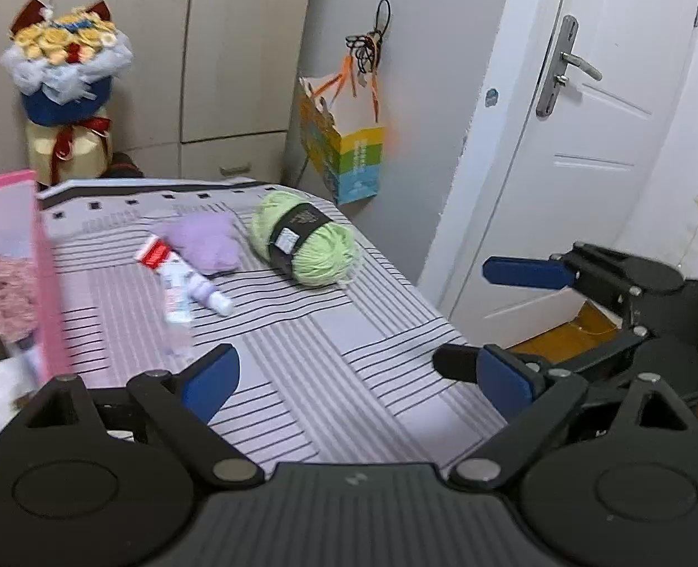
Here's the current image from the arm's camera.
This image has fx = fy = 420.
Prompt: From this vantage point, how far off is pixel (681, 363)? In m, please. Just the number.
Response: 0.139

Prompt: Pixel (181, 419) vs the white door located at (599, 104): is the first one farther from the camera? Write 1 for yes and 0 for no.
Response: 0

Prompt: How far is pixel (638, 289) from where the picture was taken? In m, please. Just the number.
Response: 0.190

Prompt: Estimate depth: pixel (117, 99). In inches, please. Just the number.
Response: 32.8

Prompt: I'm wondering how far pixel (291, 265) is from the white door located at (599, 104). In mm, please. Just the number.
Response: 865

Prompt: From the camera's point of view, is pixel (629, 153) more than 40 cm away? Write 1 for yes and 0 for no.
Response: 1

